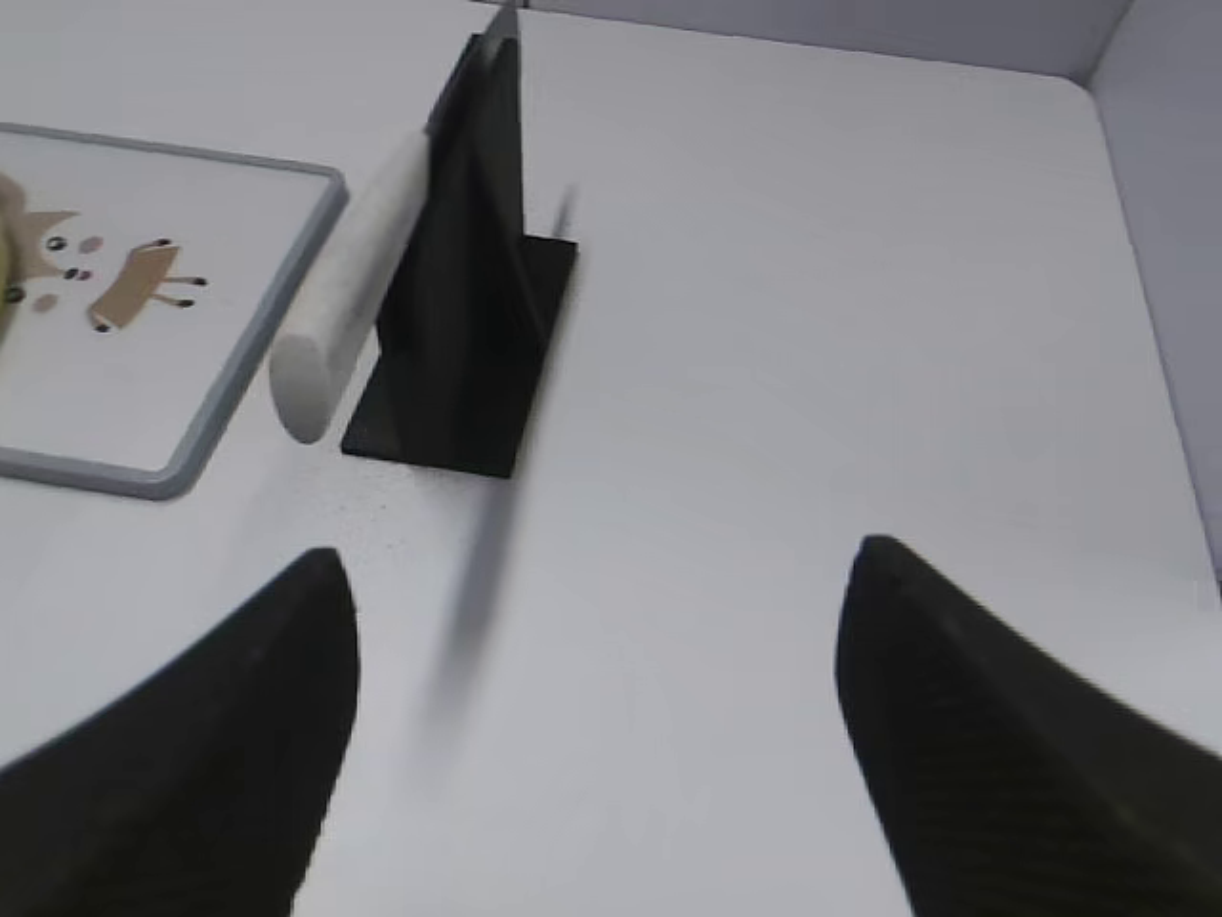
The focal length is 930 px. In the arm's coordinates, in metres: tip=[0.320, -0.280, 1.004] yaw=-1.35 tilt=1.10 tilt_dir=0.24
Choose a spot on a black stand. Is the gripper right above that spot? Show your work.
Black stand: pixel (472, 304)
Spot straight below the gripper: below the image
Error right in the image ≈ -0.060 m
Error up in the image ≈ 0.242 m
Image right, in the arm's axes = (cos(yaw), sin(yaw)) = (cos(-1.35), sin(-1.35)) = (0.219, -0.976)
Image up, in the arm's axes = (-sin(yaw), cos(yaw)) = (0.976, 0.219)
Move = error right · image right + error up · image up = -0.060 · (0.219, -0.976) + 0.242 · (0.976, 0.219) = (0.223, 0.112) m
Goal = tip + move = (0.320, -0.280) + (0.223, 0.112) = (0.543, -0.168) m
Distance to move = √(0.223² + 0.112²) = 0.250 m
Lined up (within 0.02 m)? 0.250 ≥ 0.02, so no
